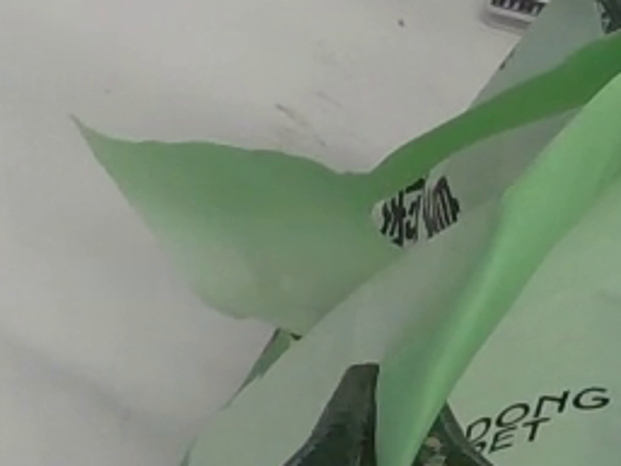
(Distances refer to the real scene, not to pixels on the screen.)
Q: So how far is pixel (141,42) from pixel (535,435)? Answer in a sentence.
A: The Euclidean distance from pixel (141,42) to pixel (535,435) measures 38.2 centimeters.
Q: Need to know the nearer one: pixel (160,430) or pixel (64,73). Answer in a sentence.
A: Between pixel (160,430) and pixel (64,73), the one more in the foreground is pixel (160,430).
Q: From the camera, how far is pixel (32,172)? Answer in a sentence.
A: Pixel (32,172) sits 48.2 centimeters from the camera.
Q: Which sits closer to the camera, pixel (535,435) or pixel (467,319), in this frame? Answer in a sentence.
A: Between pixel (535,435) and pixel (467,319), the one that comes first in depth is pixel (467,319).
